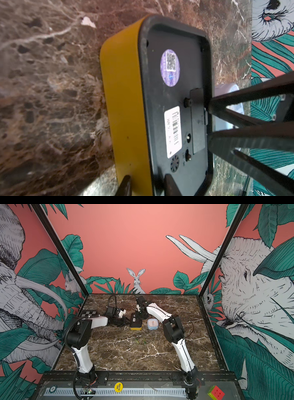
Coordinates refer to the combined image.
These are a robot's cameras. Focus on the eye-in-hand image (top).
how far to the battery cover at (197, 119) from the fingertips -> 6.6 cm.
